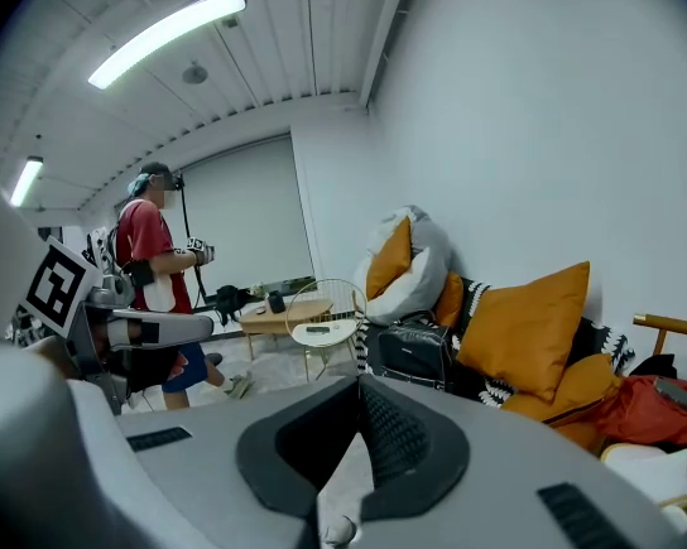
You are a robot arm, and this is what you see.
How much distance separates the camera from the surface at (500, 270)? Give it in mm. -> 738
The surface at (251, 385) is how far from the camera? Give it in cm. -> 142
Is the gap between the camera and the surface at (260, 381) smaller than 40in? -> No.
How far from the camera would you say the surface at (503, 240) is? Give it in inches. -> 27
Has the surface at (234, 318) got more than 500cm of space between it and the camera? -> No.
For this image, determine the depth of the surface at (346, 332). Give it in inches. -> 44
